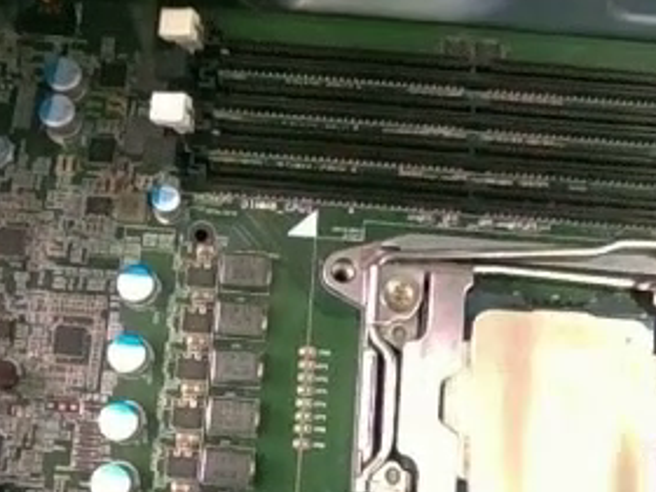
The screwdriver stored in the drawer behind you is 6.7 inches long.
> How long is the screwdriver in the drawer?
The screwdriver in the drawer is 6.7 inches long.
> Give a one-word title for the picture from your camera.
Motherboard
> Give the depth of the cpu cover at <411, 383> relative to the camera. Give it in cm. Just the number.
20.0
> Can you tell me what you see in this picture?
I see a close-up of a green circuit board with long black memory slots, a metal processor socket, and rows of small electronic components.
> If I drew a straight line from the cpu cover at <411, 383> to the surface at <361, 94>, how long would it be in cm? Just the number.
6.7
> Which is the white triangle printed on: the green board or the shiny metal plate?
The white triangle is printed on the green board.
